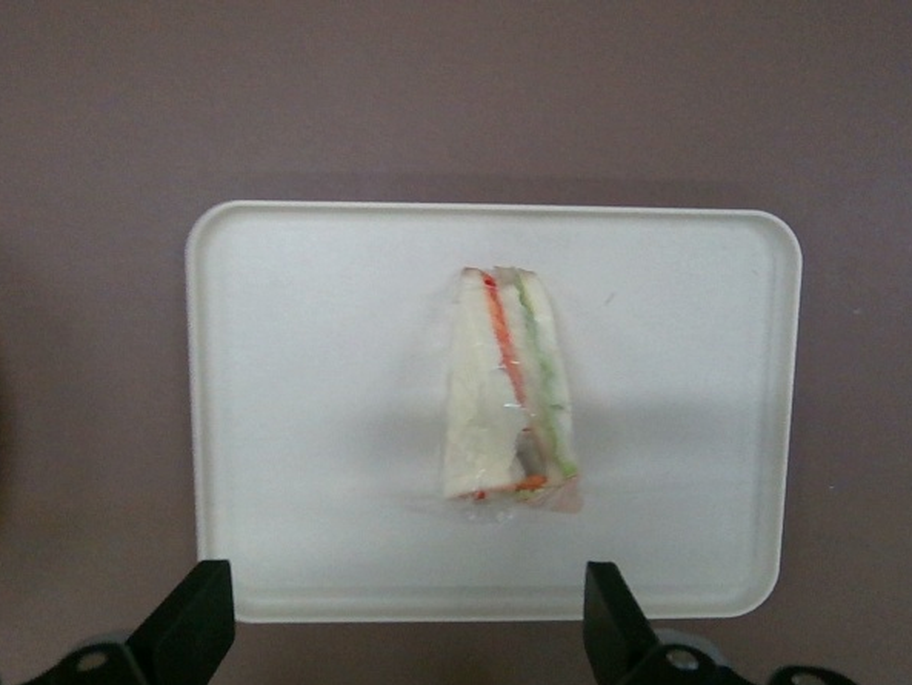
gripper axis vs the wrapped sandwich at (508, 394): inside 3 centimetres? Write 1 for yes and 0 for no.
0

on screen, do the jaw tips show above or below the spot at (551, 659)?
Above

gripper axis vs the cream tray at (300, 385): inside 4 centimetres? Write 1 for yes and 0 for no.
0

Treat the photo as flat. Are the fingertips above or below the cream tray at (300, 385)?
Below

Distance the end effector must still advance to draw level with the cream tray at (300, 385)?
About 8.6 inches

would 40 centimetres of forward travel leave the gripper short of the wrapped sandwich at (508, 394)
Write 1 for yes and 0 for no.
0

